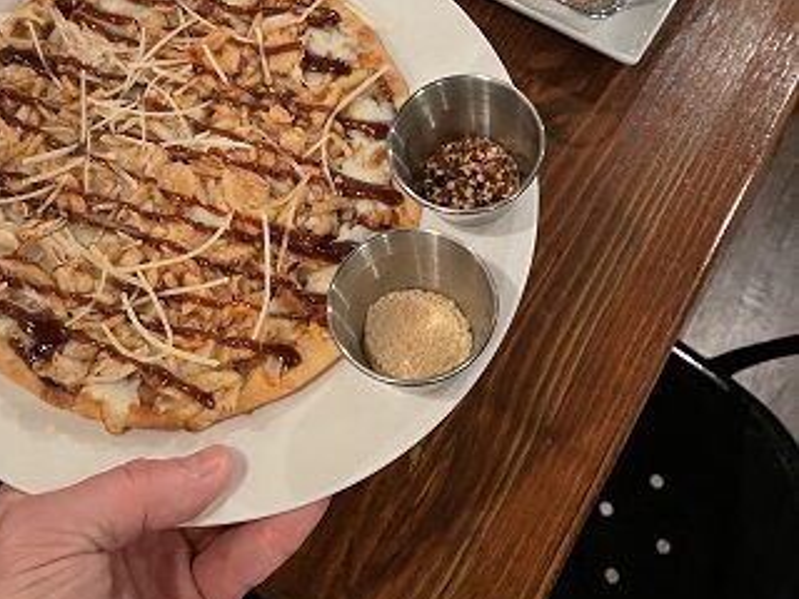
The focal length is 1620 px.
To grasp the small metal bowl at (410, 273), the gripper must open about 78 mm.
